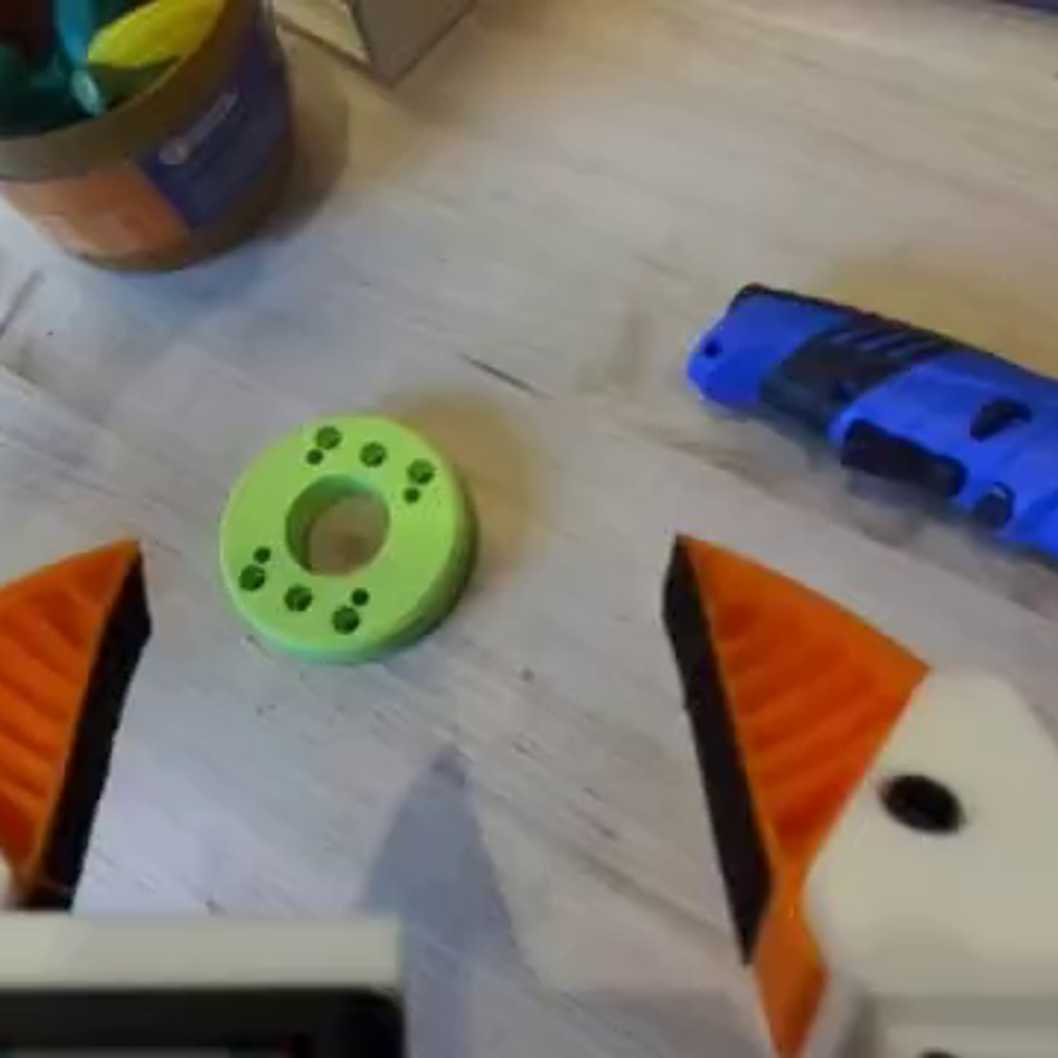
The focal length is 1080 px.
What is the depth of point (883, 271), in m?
0.38
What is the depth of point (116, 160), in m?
0.38
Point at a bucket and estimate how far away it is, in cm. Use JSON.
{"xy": [113, 133], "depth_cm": 36.9}
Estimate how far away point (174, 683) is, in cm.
38.7
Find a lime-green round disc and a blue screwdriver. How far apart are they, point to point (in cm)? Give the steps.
Lime-green round disc: at (348, 536), depth ≈ 38.6 cm
Blue screwdriver: at (988, 454), depth ≈ 30.3 cm
Difference in the image plane ≈ 18.5 cm
Depth difference = 38.6 - 30.3 = 8.3 cm
Straight-line distance = √(difference in the image plane² + depth difference²) = √(18.5² + 8.3²) = 20.3 cm
